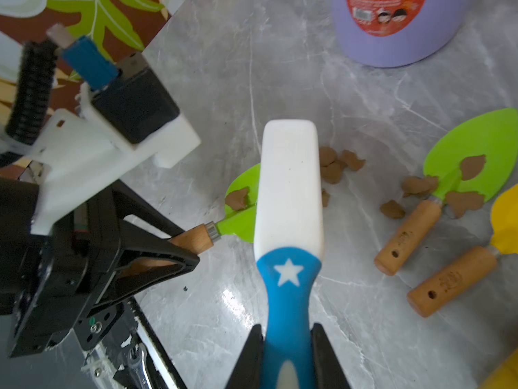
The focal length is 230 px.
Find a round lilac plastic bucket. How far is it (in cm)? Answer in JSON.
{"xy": [425, 22], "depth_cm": 23.8}
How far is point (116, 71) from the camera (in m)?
0.11
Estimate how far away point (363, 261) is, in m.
0.25
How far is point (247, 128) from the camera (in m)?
0.34
